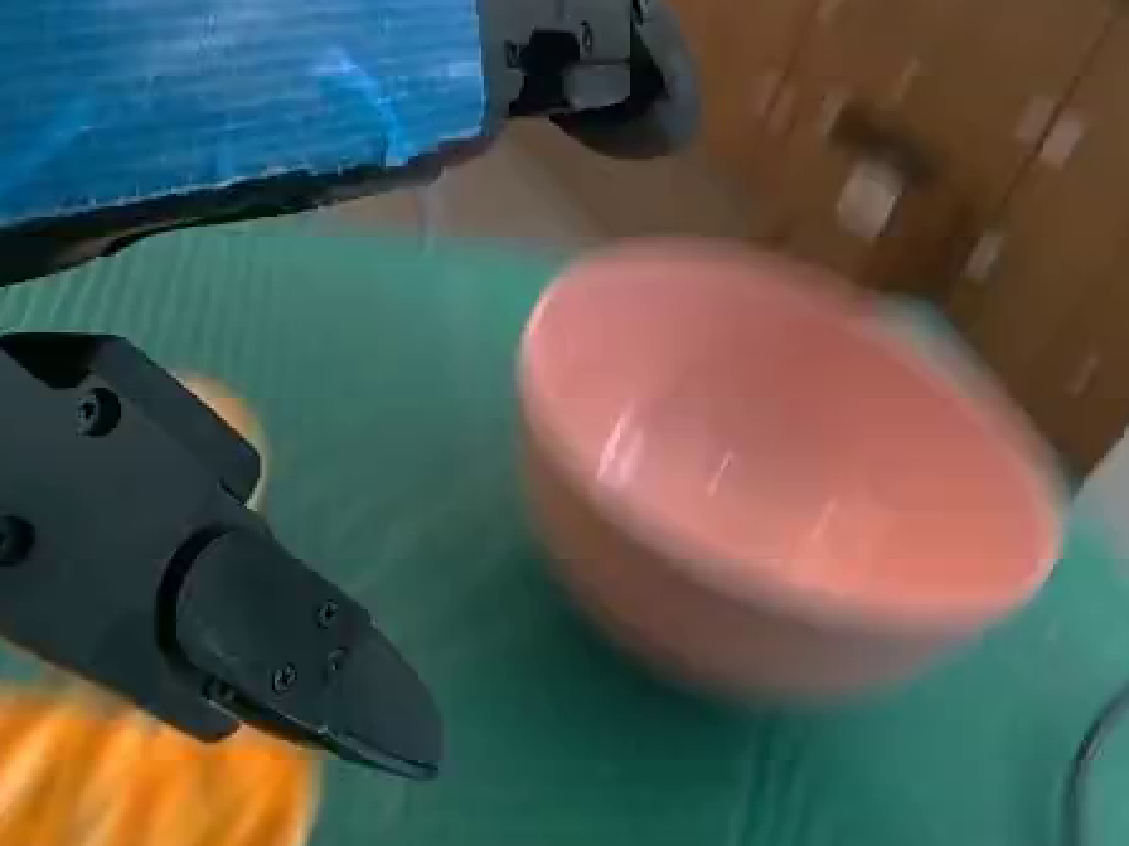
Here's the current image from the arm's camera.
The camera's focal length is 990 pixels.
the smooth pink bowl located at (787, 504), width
162 millimeters
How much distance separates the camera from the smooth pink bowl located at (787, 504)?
404 millimeters
